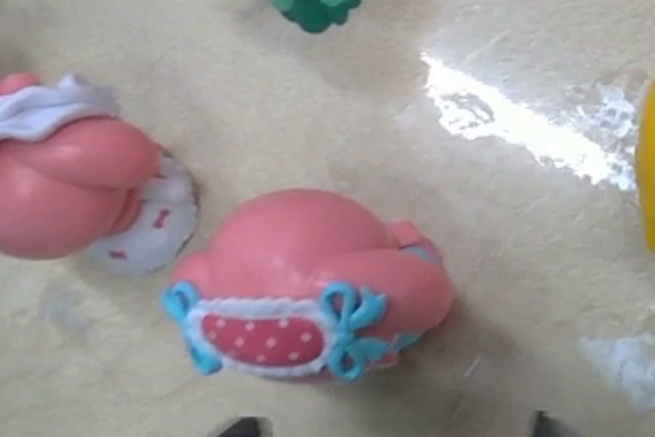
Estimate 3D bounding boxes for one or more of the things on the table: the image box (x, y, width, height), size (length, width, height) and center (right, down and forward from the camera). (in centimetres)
- pink hair figurine: [164, 190, 289, 190], [5.0, 3.5, 5.6], [0.3, 1.6, 16.7] cm

